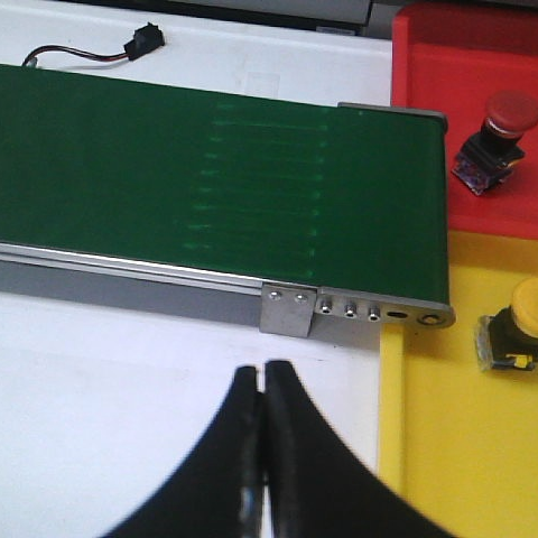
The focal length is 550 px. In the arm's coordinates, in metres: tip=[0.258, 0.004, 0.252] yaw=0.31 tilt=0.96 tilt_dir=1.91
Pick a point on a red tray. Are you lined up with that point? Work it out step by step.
Red tray: pixel (531, 191)
Where the gripper would land, going straight down: below the picture
Error right in the picture: about 0.208 m
Error up in the picture: about 0.252 m
Picture right, in the arm's axes = (cos(yaw), sin(yaw)) = (cos(0.31), sin(0.31)) = (0.952, 0.305)
Picture up, in the arm's axes = (-sin(yaw), cos(yaw)) = (-0.305, 0.952)
Move = error right * picture right + error up * picture up = 0.208 * (0.952, 0.305) + 0.252 * (-0.305, 0.952) = (0.121, 0.303) m
New position = tip + move = (0.258, 0.004) + (0.121, 0.303) = (0.379, 0.307) m
Distance to move = sqrt(0.121^2 + 0.303^2) = 0.326 m
Lined up (within 0.02 m)? 0.326 >= 0.02, so no
